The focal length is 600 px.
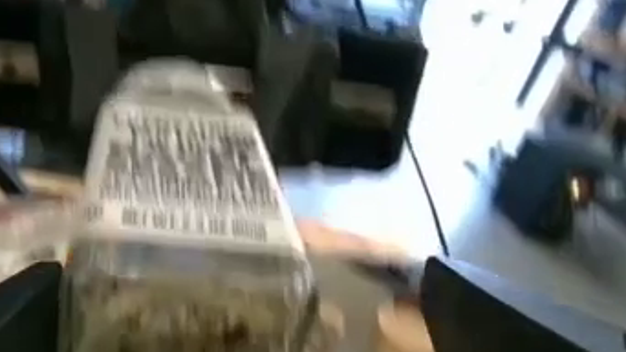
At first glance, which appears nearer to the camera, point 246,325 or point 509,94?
point 246,325

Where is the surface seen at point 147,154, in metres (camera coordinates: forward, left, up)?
(0.115, 0.033, 0.004)

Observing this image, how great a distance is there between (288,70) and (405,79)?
0.173ft

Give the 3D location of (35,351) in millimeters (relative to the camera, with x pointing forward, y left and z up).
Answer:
(84, 42, -26)

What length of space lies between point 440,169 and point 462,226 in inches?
33.03

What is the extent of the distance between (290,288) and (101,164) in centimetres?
4.3

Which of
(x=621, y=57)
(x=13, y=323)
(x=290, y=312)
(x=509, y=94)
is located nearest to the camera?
(x=13, y=323)

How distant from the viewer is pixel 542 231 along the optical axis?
11.727ft

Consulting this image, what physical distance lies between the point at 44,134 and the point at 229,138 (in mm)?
120

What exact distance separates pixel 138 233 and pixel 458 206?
3.71 metres

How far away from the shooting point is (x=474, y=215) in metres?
3.63

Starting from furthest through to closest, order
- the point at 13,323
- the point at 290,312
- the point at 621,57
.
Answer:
the point at 621,57
the point at 290,312
the point at 13,323

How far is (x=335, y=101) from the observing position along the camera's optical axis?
23.8 cm

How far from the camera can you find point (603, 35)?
12.993 ft

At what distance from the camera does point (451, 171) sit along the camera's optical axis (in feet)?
13.86

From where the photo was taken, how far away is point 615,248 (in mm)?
3553

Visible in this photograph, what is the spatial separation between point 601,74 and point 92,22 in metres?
4.03

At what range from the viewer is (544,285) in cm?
310.7

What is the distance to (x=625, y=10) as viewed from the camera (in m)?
3.99

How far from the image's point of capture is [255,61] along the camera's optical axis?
9.26 inches

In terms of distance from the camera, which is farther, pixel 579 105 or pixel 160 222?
pixel 579 105

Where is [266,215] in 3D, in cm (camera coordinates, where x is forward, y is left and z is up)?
(10.6, 0.8, -0.7)
